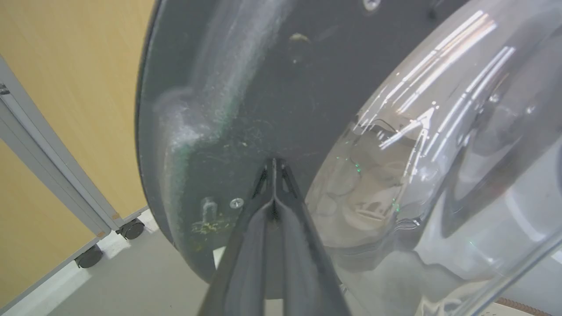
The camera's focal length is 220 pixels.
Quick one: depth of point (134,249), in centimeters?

Estimated at 65.1 centimeters.

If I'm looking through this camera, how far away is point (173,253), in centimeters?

Roughly 63.7 centimeters.

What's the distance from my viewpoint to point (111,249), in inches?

The camera is 25.6 inches from point (111,249).

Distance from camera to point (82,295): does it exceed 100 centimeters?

No.

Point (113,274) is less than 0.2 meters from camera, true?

No.

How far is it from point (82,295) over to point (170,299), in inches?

Approximately 9.8 inches.

